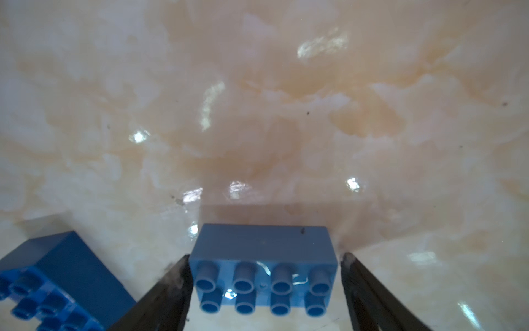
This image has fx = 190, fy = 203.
[INFO] the pale-blue brick at pixel (x=262, y=243) maximum length: 6.1 centimeters.
[INFO] the table at pixel (x=258, y=114) camera depth: 7.2 centimeters.
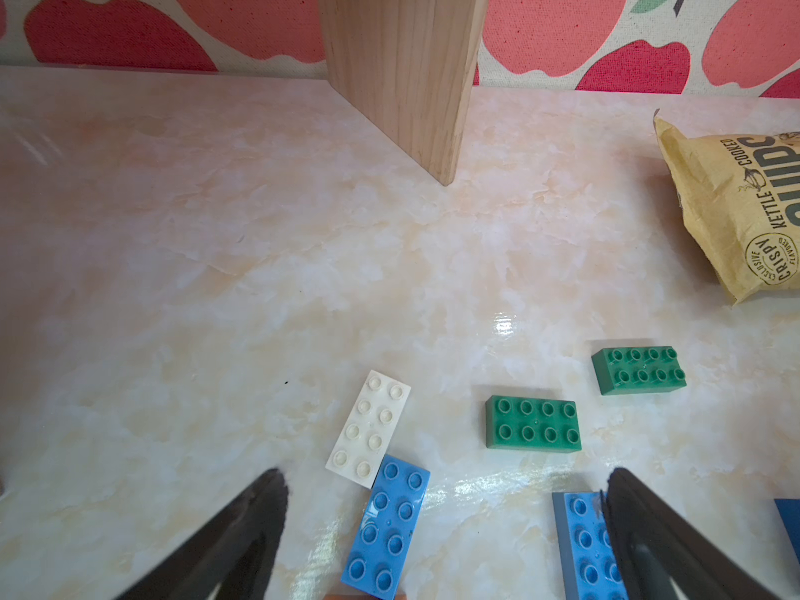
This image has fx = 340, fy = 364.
[INFO] the white brick at pixel (x=370, y=429) camera depth: 22.1 centimeters.
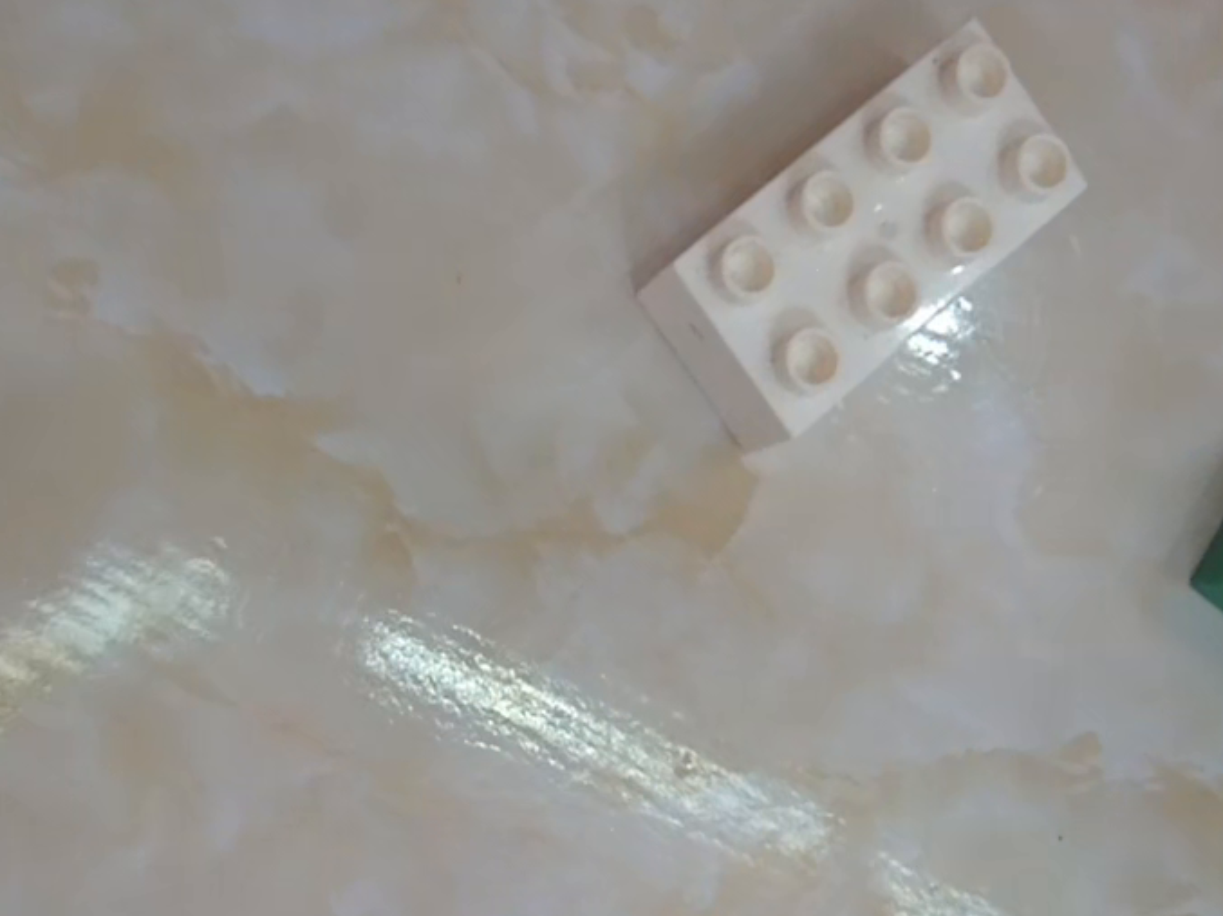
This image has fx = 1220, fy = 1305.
[INFO] the white brick at pixel (x=862, y=241) camera depth: 18.6 centimeters.
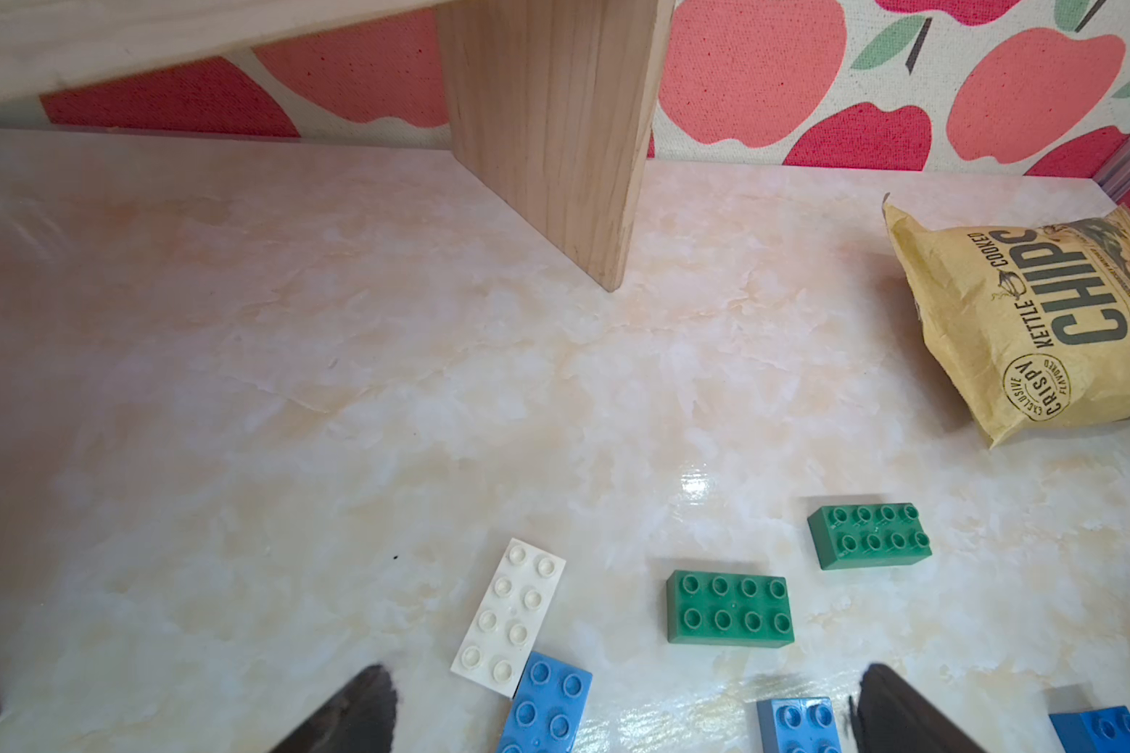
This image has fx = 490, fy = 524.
[INFO] the blue brick at pixel (x=533, y=749) camera depth: 21.2 centimeters.
